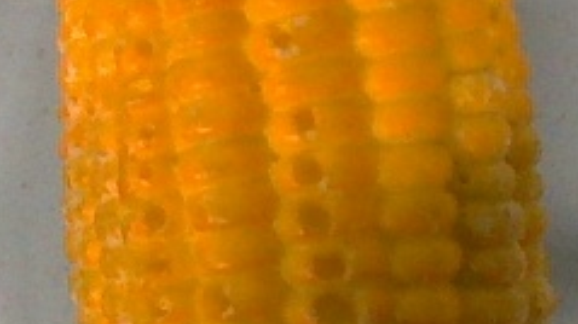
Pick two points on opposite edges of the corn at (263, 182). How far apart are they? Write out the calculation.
Actual size ≈ 4.1 cm
Opposite edges: (67, 188), (538, 175)
Size in pixels = √((538 − 67)² + (188 − 175)²) = 471 px
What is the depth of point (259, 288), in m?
0.076
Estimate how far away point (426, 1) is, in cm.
7.9
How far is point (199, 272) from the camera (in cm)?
7.7
